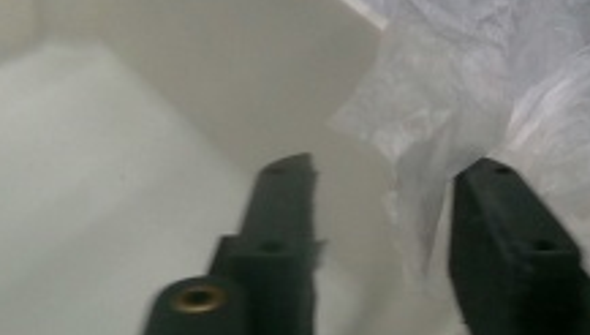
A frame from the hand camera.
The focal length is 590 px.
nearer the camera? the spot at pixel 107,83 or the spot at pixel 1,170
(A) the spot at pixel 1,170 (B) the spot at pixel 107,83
A

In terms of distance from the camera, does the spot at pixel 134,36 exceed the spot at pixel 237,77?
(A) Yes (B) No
A

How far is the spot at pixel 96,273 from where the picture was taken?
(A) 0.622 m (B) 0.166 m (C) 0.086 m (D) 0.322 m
B

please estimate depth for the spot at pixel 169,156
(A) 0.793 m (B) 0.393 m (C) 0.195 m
C

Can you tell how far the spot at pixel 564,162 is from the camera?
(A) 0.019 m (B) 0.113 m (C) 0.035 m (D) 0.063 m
B

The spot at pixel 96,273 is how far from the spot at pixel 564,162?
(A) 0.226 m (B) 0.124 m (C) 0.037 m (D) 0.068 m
B

